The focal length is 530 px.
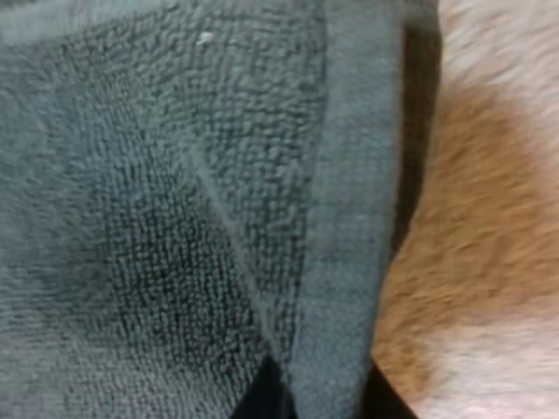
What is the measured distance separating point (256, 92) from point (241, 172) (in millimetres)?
18

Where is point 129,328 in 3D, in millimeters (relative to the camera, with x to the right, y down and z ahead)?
(-45, 32, 154)

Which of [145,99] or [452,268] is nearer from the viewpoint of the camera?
[145,99]

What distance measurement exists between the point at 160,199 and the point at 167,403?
0.214 feet

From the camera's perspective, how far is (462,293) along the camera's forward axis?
158 millimetres

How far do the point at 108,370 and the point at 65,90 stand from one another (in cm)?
8.2

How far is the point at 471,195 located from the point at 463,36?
1.66 inches

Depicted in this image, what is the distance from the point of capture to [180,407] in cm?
16.2

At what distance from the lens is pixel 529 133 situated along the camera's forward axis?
14.3cm

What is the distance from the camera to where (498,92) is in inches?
5.51

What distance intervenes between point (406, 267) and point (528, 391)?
0.188 feet

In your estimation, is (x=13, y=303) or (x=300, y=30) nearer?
(x=300, y=30)

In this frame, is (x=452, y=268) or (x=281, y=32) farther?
(x=452, y=268)

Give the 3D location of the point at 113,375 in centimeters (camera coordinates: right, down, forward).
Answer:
(-5.2, 4.8, 16.1)

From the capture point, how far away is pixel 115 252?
147mm

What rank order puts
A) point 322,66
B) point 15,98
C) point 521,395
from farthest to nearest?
1. point 521,395
2. point 15,98
3. point 322,66

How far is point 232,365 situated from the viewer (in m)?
0.151

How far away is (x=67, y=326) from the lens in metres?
0.158

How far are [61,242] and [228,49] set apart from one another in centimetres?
7.4

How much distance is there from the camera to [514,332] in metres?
0.160

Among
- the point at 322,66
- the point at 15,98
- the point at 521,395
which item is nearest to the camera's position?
the point at 322,66

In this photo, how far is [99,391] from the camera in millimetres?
165

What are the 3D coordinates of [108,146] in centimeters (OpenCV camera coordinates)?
(-4.6, -1.9, 13.9)
